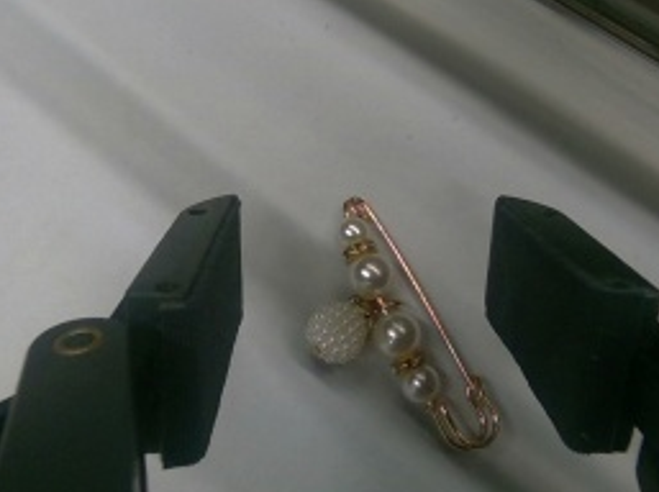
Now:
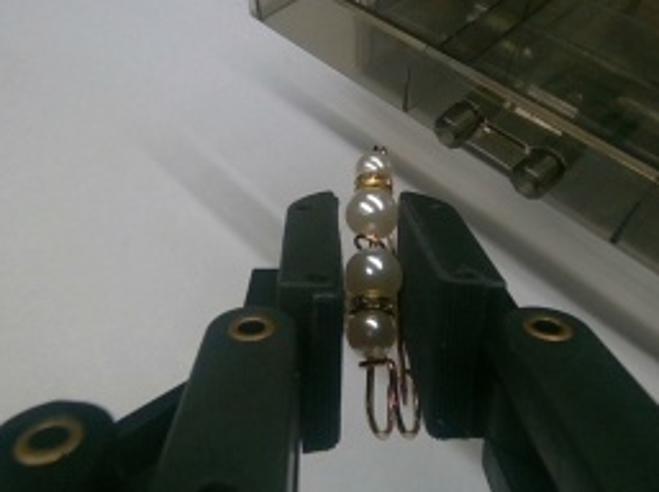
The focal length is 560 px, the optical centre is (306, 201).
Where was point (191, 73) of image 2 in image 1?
out of view
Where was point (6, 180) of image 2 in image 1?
out of view
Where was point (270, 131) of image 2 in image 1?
out of view
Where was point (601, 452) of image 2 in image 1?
on the gripper
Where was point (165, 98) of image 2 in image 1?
out of view
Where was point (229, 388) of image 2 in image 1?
on the gripper
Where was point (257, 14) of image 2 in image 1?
out of view
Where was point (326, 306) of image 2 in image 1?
on the gripper
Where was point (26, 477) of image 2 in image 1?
on the gripper
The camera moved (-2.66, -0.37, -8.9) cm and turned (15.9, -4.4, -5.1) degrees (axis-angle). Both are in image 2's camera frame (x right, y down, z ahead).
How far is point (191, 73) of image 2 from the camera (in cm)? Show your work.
Same point in image 1: out of view, so can't triangulate
Depth by eye ≈ 30.1 cm
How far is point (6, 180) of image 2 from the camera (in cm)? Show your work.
Same point in image 1: out of view, so can't triangulate
Depth by eye ≈ 25.4 cm
